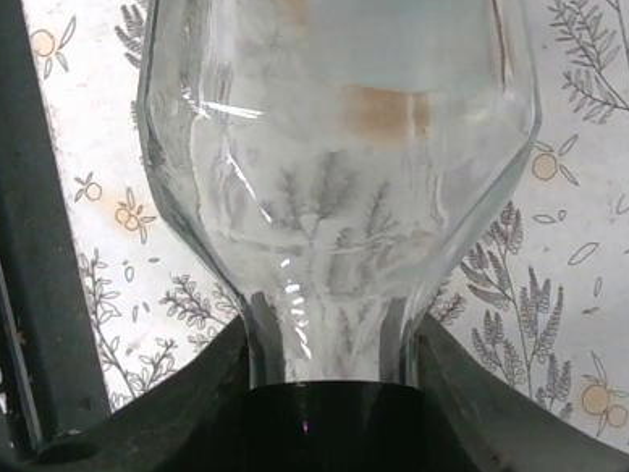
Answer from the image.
The actual distance between pixel (x=460, y=120) and pixel (x=209, y=193) is close to 5 centimetres.
Seen from the camera, pixel (x=308, y=215) lies at a depth of 12 centimetres.
The distance separating pixel (x=545, y=343) and pixel (x=377, y=186) is roughly 16 centimetres.
The estimated depth of pixel (x=209, y=193) from the camera is 13 centimetres.
Pixel (x=545, y=343) appears at a camera distance of 25 centimetres.
The direct distance between pixel (x=270, y=338) and pixel (x=600, y=99) works out to 18 centimetres.
The distance between the camera and pixel (x=270, y=338) comes out to 12 centimetres.
